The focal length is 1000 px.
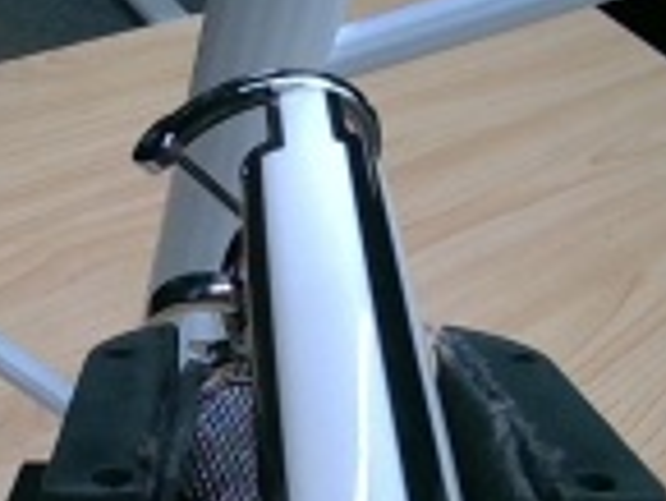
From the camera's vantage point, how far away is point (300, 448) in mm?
84

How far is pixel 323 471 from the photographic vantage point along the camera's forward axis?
3.22 inches

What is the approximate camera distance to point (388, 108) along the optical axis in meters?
0.49

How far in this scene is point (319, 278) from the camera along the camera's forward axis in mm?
97

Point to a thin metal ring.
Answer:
(250, 117)

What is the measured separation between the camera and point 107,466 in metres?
0.08

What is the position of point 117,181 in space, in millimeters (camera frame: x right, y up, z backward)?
(-89, 28, -408)

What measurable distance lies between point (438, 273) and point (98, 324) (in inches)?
5.64

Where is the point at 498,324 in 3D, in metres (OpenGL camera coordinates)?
(0.064, -0.030, -0.404)

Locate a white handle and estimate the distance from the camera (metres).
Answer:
(342, 471), 0.082 metres

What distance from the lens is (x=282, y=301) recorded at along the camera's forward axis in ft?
0.31

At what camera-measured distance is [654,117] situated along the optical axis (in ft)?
1.78

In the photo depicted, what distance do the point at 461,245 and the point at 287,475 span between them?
14.03 inches

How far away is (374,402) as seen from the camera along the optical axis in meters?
0.09

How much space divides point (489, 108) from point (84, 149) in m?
0.20
